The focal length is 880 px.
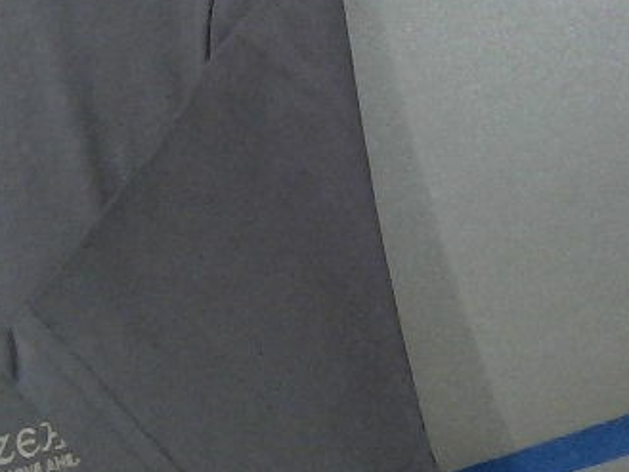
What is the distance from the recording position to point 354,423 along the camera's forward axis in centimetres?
26.3

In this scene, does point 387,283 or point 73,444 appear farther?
point 73,444

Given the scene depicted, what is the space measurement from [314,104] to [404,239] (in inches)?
2.04

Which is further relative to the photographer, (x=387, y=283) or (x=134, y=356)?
(x=134, y=356)

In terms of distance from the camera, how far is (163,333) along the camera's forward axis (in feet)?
0.939

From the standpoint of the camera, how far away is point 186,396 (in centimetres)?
28.2

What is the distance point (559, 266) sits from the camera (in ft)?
0.829

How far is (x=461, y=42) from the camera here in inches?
10.54

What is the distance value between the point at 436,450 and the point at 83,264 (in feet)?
0.426

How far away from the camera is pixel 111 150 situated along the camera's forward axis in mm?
299

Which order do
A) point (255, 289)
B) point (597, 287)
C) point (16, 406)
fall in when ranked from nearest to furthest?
point (597, 287)
point (255, 289)
point (16, 406)

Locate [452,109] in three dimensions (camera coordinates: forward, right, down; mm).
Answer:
(267, 42, -38)

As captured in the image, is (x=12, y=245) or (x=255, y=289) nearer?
(x=255, y=289)

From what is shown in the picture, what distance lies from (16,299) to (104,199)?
45 mm

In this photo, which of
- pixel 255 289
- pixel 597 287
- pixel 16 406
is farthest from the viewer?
pixel 16 406

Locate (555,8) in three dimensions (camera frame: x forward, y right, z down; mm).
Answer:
(260, 72, -68)

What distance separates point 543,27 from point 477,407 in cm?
11.4

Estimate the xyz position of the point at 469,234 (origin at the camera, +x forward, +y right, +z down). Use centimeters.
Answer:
(26.1, 4.6, -0.1)

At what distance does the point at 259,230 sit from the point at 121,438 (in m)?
0.080

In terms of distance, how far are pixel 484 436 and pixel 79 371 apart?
5.17 inches

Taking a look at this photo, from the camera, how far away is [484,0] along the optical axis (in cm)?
26.7

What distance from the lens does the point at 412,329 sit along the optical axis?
264mm

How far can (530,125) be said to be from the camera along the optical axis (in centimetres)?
25.9
